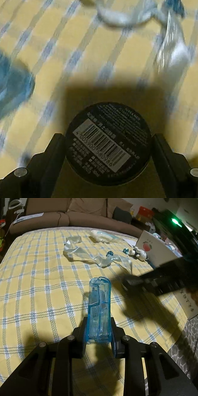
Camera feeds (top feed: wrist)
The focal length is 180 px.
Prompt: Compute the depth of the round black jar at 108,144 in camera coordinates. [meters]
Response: Approximately 0.100 m.

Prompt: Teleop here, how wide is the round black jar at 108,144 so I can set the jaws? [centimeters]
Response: Approximately 5.0 cm.

